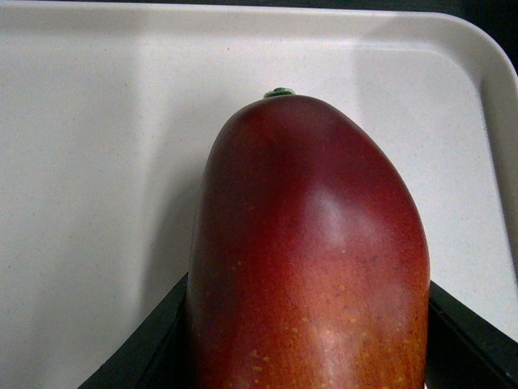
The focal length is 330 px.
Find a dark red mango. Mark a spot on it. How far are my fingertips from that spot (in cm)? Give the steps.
Where the fingertips would meet: pixel (294, 275), depth: about 10.0 cm
Dark red mango: pixel (310, 269), depth: about 6.2 cm
Forward = object depth - fingertip depth = 6.2 - 10.0 = -3.8 cm
Right of the fingertips: about 0.0 cm
Down from the fingertips: about -1.0 cm
Distance = sqrt(forward^2 + right^2 + down^2) = sqrt((-3.8)^2 + 0.0^2 + (-1.0)^2) = 3.9 cm
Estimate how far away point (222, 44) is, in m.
0.133
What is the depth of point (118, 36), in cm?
12.8
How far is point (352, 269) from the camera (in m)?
0.063
